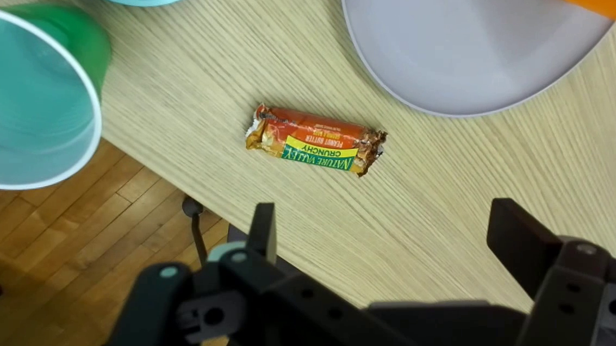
[request] From this vantage point, how far off is the spot at pixel (454, 310)? In meters, please. Round it. Leave out the unit.
[reply] 0.10
[request] Say how far the grained tabletop at (434, 182) is from the spot at pixel (353, 26). In meters, please. Round it. Leave out the unit.
[reply] 0.19
[request] What's the spatial distance between the spot at pixel (364, 192) and the spot at pixel (584, 75)? In meters, please. Round it. Leave out the unit.
[reply] 0.24
[request] I need to know which is nearer the camera, the grained tabletop at (434, 182) or the spot at pixel (353, 26).
[reply] spot at pixel (353, 26)
